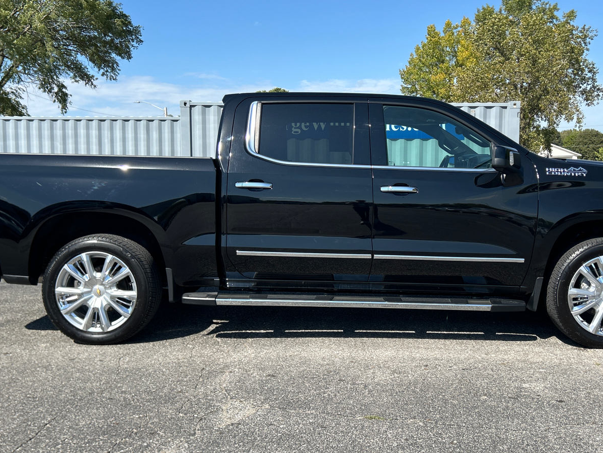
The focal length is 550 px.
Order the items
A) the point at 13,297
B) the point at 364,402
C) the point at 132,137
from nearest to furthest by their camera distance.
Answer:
the point at 364,402
the point at 13,297
the point at 132,137

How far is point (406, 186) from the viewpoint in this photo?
4110 millimetres

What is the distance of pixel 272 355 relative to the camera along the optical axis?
4.08 meters

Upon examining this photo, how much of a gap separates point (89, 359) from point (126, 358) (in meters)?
0.26

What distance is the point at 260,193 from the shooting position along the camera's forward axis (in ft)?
13.8

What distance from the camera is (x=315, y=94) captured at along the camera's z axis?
4.51 metres

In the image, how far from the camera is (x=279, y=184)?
421 centimetres

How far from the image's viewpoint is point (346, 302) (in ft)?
13.4

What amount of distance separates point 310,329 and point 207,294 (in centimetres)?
95

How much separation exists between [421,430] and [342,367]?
1.00m

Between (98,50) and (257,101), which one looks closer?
(257,101)

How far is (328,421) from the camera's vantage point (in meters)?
3.00

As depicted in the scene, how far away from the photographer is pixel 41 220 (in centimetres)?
437

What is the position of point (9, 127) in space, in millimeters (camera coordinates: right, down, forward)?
(-6535, -2235, 12927)

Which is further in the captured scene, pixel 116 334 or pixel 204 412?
pixel 116 334

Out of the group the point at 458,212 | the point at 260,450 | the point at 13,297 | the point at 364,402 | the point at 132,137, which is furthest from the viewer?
the point at 132,137

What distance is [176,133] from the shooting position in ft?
39.2

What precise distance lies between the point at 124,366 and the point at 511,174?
123 inches

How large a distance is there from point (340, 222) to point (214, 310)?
196 centimetres

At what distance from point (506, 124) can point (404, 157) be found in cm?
717

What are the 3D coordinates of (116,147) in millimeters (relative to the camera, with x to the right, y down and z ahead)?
(-4011, -1728, 12385)

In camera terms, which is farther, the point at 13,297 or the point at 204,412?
the point at 13,297

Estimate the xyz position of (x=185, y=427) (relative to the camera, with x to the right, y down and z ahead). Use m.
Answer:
(-0.61, 1.06, 2.98)
